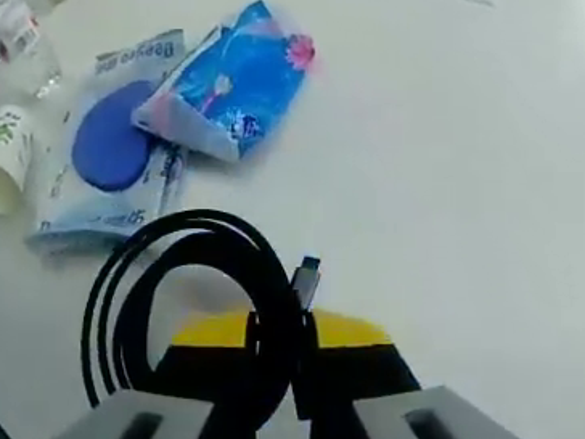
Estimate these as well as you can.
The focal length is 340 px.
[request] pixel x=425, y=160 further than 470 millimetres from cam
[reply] no
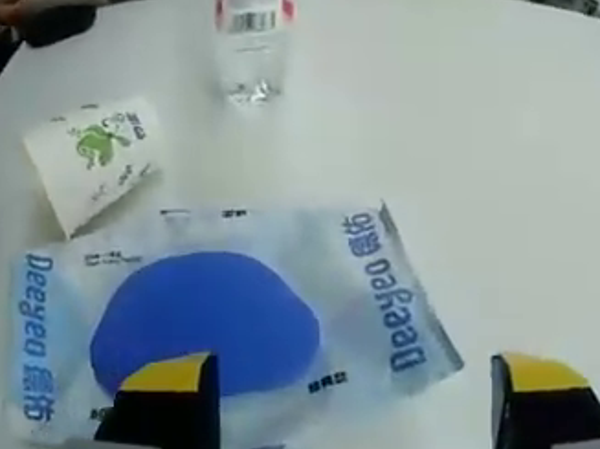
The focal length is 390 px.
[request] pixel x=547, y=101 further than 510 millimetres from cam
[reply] no
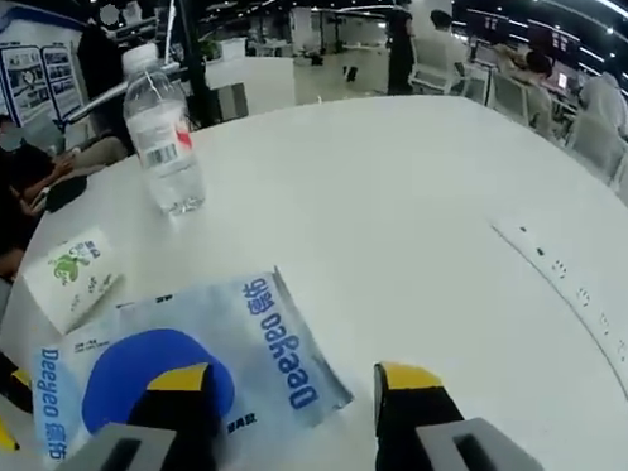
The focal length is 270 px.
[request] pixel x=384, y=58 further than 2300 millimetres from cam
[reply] yes
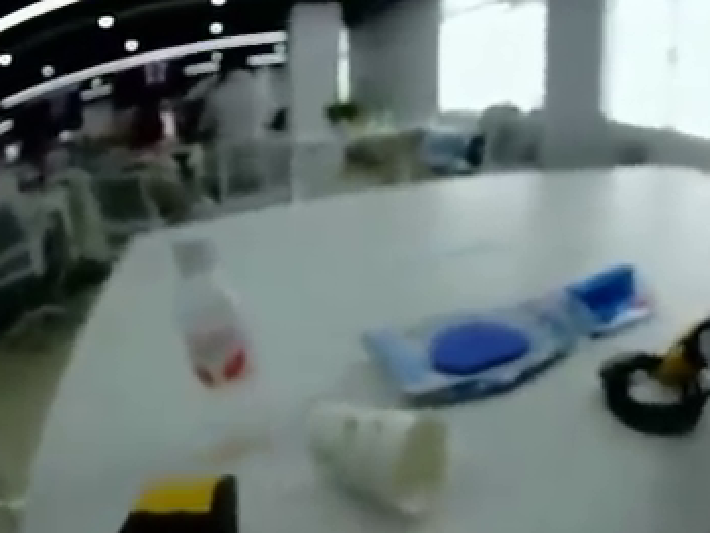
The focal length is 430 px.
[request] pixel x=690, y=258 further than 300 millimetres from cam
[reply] yes
